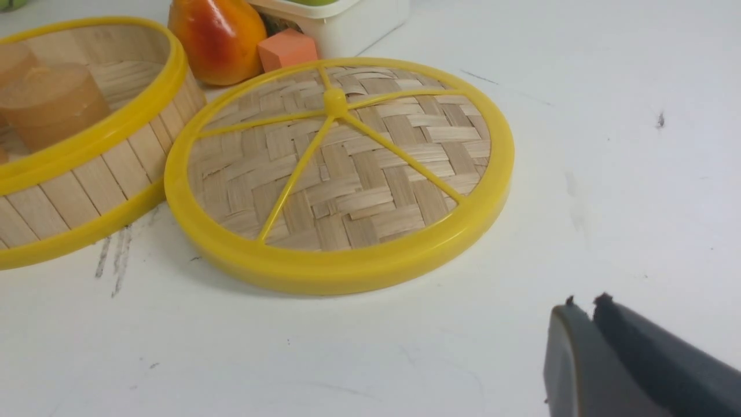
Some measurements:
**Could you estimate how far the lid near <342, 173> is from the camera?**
Maybe 0.299 meters.

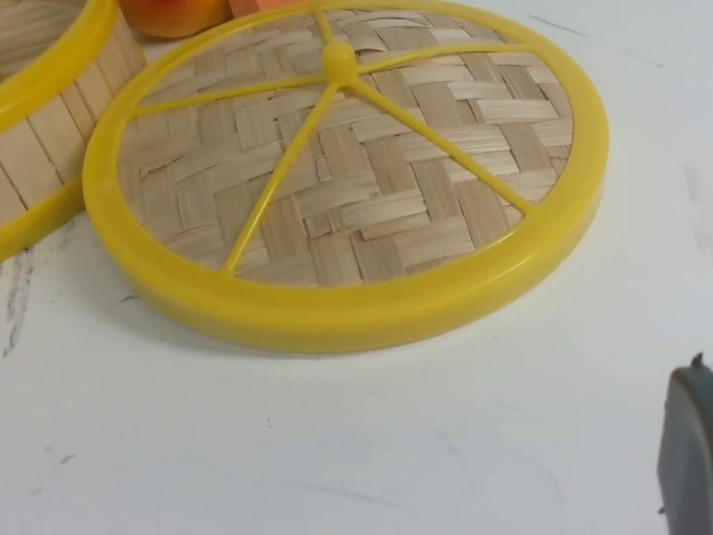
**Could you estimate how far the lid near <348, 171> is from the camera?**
Maybe 0.298 meters.

